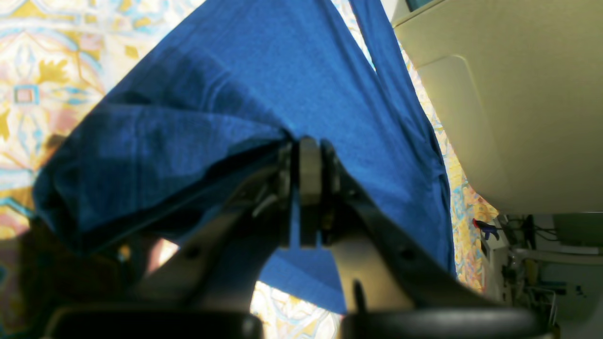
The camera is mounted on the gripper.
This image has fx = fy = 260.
Which is more close to camera, the spot at x=464, y=89 or the spot at x=341, y=57?
=> the spot at x=341, y=57
Which is more close to camera, the spot at x=519, y=157 or the spot at x=17, y=106?
=> the spot at x=17, y=106
Which is more close to camera, the spot at x=501, y=58 or the spot at x=124, y=104?
=> the spot at x=124, y=104
I need to know if the spot at x=567, y=51 is closer than 200 mm to the camera. (Y/N)
=> N
